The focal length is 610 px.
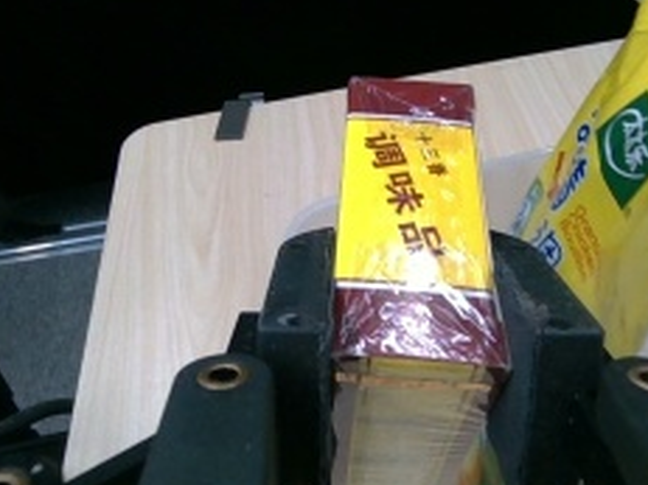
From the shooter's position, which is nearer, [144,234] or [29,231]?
[144,234]

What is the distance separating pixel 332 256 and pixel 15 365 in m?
1.23

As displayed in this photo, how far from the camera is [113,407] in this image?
1.058 ft

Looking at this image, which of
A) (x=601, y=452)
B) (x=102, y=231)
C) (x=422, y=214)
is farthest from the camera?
(x=102, y=231)

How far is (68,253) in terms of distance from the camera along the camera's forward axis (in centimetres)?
130.7

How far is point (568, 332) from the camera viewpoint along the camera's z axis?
71mm

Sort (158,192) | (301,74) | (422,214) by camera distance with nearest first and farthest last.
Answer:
1. (422,214)
2. (158,192)
3. (301,74)

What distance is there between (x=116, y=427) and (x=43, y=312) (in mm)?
1012

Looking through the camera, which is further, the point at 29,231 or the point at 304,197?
the point at 29,231

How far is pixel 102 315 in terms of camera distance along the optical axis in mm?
363

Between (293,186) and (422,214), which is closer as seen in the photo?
(422,214)

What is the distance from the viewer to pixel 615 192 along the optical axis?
0.537ft

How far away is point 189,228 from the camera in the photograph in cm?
39.7

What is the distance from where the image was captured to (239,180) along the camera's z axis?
1.377 ft

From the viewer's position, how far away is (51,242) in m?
1.31

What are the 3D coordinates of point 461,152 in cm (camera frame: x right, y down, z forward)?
(2.3, -1.5, 10.2)

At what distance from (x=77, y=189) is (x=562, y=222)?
3.768 ft

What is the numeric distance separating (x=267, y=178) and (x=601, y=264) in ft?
0.92

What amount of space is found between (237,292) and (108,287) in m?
0.08

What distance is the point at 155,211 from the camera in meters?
0.41

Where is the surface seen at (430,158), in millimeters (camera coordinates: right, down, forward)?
(18, -14, 100)

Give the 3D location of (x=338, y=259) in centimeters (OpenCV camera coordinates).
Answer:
(0.2, 0.2, 8.5)
